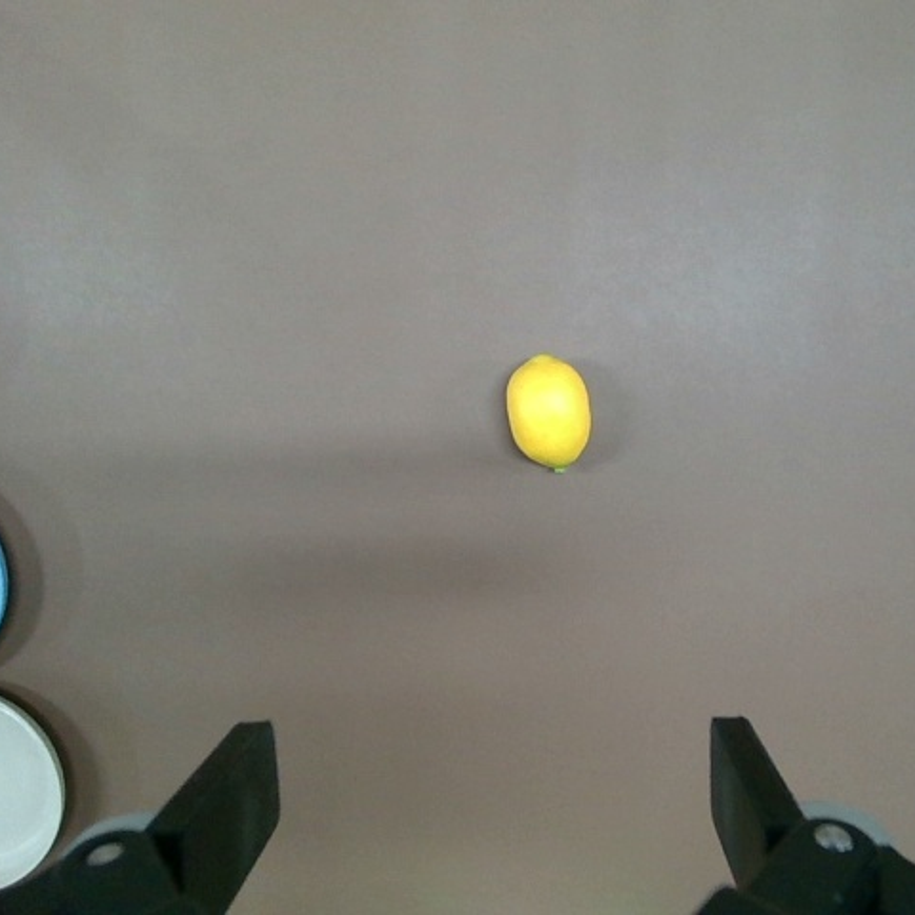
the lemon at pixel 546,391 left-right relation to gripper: Right.
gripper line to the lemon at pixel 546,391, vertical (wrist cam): 2.6 inches up.
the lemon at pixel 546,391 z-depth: 21.5 inches.
